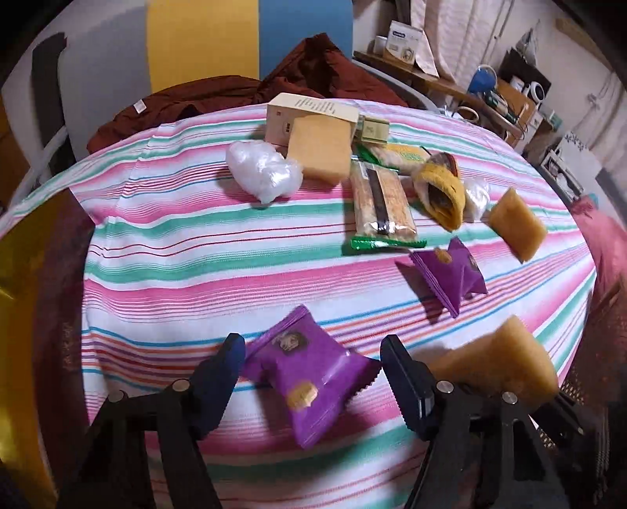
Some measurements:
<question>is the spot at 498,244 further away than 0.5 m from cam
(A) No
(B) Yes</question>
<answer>A</answer>
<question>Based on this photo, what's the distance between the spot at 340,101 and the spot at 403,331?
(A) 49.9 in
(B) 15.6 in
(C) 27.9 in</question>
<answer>B</answer>
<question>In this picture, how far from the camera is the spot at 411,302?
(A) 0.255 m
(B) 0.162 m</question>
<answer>B</answer>
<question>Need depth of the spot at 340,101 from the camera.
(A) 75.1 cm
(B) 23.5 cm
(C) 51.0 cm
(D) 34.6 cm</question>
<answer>D</answer>
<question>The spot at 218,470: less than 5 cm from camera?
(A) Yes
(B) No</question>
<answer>B</answer>
